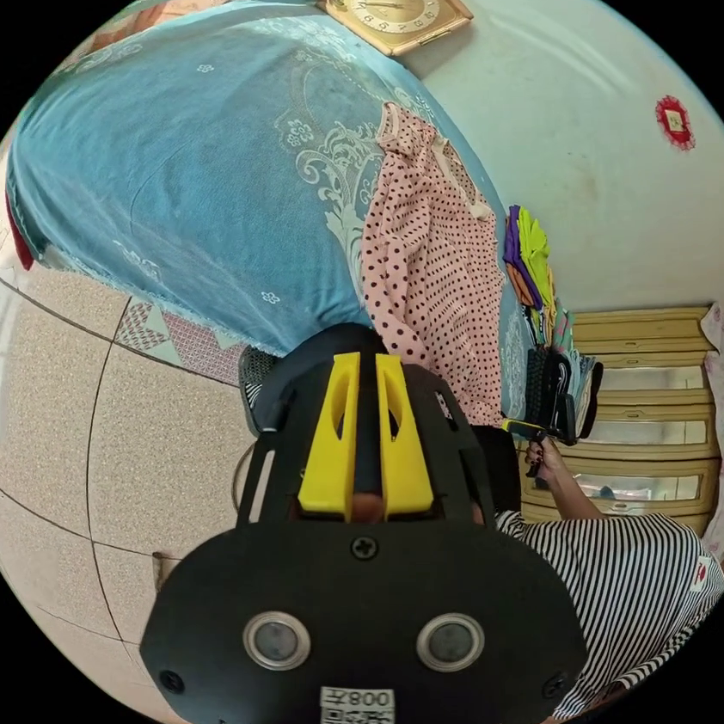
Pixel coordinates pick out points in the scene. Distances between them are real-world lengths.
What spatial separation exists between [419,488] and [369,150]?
488mm

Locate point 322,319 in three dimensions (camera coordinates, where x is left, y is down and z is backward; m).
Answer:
(0.054, -0.058, -0.321)

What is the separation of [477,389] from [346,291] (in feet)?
1.39

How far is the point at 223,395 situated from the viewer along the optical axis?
0.70 meters

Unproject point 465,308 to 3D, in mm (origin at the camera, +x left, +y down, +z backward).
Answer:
(-223, -117, -485)

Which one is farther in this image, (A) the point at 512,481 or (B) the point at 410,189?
(A) the point at 512,481

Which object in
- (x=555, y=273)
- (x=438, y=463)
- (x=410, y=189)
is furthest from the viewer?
(x=555, y=273)

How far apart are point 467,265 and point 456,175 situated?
1.084 feet

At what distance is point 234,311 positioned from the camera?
1.111 feet

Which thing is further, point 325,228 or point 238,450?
point 238,450

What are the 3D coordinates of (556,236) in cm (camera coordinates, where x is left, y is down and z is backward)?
(-114.1, -75.0, -102.1)

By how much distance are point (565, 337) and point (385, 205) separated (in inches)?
60.39

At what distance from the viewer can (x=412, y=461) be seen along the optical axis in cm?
7.2

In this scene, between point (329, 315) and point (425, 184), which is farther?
point (425, 184)

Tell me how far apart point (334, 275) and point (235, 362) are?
0.59 meters

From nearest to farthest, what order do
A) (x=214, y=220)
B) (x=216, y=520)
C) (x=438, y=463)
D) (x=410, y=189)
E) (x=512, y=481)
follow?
(x=438, y=463), (x=214, y=220), (x=410, y=189), (x=512, y=481), (x=216, y=520)

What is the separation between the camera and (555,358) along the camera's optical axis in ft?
3.27

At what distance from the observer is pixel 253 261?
0.23 m

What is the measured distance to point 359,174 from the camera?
0.31 metres

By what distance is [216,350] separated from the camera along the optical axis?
0.68 meters

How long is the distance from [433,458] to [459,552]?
0.03 metres

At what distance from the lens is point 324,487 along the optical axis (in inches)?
2.53

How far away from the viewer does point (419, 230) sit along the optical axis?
0.37 meters
